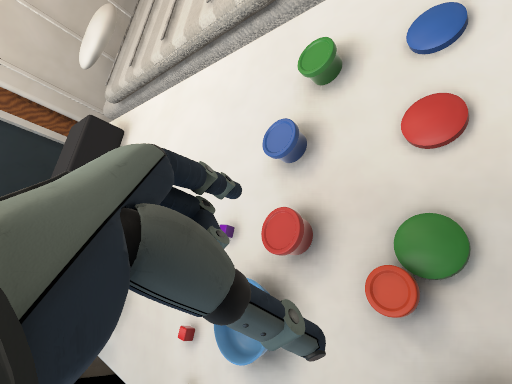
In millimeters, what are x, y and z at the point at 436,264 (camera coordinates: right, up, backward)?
(156, -63, -249)

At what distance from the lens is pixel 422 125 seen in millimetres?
296

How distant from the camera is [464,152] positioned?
0.273 meters

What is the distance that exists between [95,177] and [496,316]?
28.9cm

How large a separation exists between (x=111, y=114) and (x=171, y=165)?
7.341 ft

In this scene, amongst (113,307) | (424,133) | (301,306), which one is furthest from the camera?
(301,306)

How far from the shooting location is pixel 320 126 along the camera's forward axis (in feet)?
1.322

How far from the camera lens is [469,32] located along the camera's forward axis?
1.004 ft

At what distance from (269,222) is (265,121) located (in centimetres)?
20.4

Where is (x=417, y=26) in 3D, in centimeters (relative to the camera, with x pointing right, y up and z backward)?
(19.0, 19.4, -33.7)

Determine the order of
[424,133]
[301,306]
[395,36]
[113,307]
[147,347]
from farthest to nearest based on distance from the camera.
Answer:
[147,347] → [395,36] → [301,306] → [424,133] → [113,307]

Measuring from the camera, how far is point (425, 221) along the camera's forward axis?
10.44 inches

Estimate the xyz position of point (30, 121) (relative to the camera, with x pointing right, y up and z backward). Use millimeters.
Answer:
(-1546, 483, -1967)

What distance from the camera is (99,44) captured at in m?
1.762

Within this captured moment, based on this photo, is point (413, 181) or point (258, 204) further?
point (258, 204)

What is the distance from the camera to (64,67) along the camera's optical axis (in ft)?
6.696

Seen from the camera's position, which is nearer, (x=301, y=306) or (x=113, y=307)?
(x=113, y=307)

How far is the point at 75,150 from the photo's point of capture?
34.03 inches

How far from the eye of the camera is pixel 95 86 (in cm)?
218.4

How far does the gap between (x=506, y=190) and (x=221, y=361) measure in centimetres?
37.4

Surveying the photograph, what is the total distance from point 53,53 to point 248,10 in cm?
174.6

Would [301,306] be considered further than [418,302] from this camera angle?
Yes

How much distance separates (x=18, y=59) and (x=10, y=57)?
0.040 m
